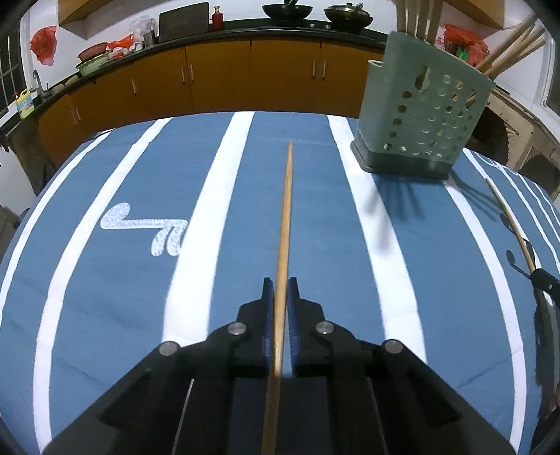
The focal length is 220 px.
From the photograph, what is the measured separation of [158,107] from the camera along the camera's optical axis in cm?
116.6

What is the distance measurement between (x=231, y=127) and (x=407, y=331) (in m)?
0.280

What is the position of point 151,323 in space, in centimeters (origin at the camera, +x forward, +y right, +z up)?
(11.0, -7.9, -5.8)

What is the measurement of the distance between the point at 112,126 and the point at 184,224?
1.772 meters

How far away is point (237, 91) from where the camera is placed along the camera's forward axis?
113.2 centimetres

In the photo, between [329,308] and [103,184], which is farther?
[103,184]

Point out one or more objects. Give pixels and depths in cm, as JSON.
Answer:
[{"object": "pale green perforated utensil holder", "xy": [422, 114], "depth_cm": 15.3}, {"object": "wooden chopstick", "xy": [286, 218], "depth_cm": 16.0}]

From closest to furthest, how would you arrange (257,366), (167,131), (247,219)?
(257,366) → (247,219) → (167,131)

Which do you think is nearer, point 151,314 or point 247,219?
point 151,314

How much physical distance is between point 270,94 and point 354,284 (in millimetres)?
1317

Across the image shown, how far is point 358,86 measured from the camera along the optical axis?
1070 millimetres

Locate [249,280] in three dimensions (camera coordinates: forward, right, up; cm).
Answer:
(13.3, -1.9, -3.3)

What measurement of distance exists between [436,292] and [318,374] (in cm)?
11.9

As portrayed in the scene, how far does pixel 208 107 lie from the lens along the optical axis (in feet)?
3.955

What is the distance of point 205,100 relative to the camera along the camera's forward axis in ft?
3.818

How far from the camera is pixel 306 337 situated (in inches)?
2.87

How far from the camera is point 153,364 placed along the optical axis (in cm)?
5.3

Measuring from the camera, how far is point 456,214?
179mm
